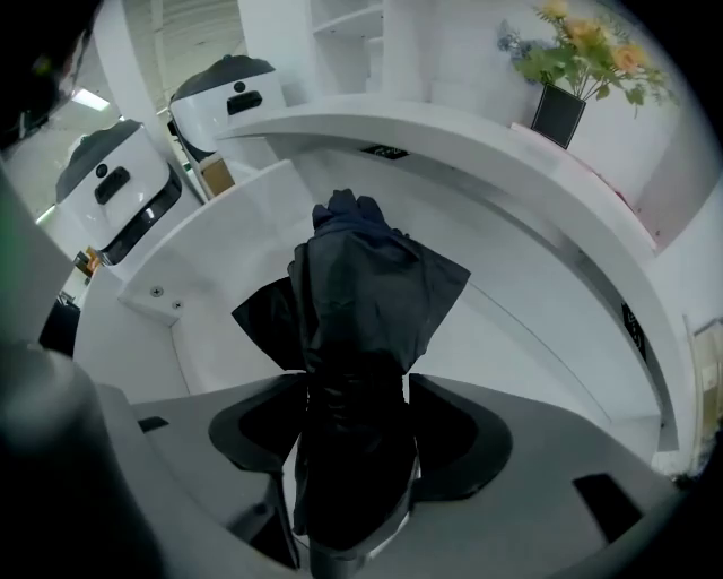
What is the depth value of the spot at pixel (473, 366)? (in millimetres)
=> 142 millimetres
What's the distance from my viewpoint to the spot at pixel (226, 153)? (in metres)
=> 0.307 metres
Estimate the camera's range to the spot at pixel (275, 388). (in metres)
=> 0.078 metres
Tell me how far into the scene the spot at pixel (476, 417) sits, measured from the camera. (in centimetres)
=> 4.9 centimetres
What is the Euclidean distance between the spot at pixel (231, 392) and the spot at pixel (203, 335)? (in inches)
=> 8.3 inches
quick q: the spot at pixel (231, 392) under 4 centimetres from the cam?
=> no
